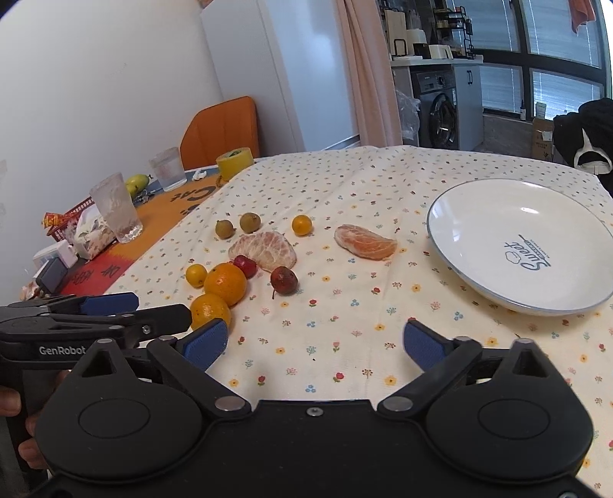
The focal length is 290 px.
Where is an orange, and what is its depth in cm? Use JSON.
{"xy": [226, 280], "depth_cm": 25.5}
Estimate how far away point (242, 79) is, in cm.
104.2
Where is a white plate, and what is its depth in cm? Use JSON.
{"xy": [528, 248], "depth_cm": 22.8}
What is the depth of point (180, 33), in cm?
95.1
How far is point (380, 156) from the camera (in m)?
0.47
